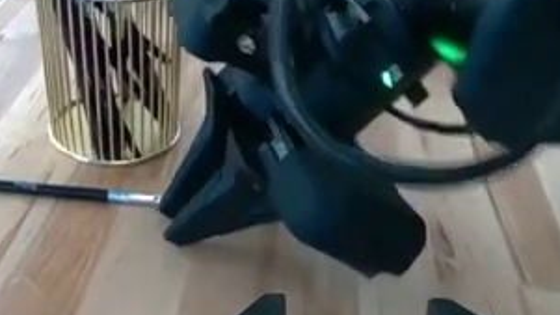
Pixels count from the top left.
Q1. Need the closer of the point at (192, 168) and the point at (510, 127) to the camera.
A. the point at (192, 168)
B. the point at (510, 127)
A1. B

Q2. What is the depth value of the point at (335, 135)?
A. 78.8 centimeters
B. 55.3 centimeters
C. 27.2 centimeters
D. 38.8 centimeters
A2. C

Q3. Is the point at (322, 211) nearer to the point the photo was taken from than the point at (523, 271)?
A. No
B. Yes
A3. B

Q4. Checking: how far is the point at (66, 239) from my camera right now?
A. 15.2 centimeters
B. 31.1 centimeters
A4. B

Q5. Depth to the point at (361, 125), please.
A. 17.4 centimeters
B. 27.5 centimeters
A5. B

Q6. Compute the norm of the vector from the point at (523, 271) to the point at (192, 168).
A. 13.6 centimeters
B. 28.1 centimeters
C. 19.5 centimeters
D. 40.4 centimeters
A6. C

